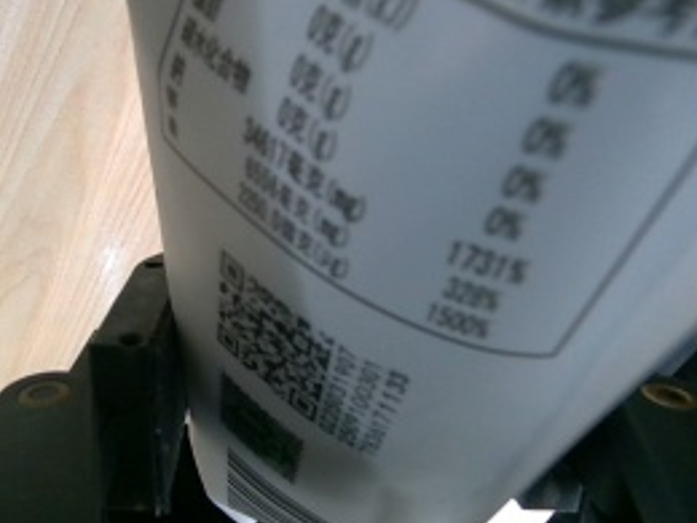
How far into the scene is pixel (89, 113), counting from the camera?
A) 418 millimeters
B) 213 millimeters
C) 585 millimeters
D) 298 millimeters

B

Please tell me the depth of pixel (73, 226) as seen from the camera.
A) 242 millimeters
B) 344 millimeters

A

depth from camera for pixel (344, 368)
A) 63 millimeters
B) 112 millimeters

A

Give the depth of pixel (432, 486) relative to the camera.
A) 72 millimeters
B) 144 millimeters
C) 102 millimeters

A

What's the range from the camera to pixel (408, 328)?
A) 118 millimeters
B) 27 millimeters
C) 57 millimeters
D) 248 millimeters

C

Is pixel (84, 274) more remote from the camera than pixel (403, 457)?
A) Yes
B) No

A

